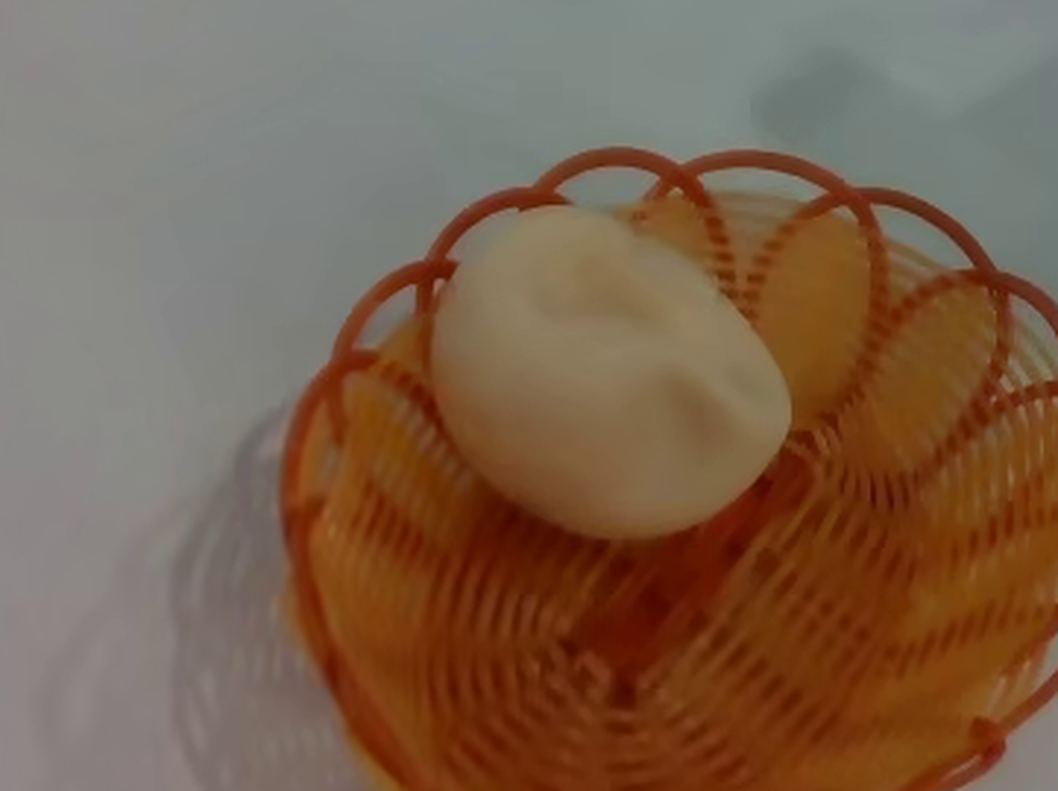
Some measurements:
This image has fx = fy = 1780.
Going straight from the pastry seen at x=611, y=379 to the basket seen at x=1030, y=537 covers 9.1 cm.
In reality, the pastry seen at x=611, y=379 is 6.7 cm wide.
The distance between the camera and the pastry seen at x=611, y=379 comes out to 30.9 cm.
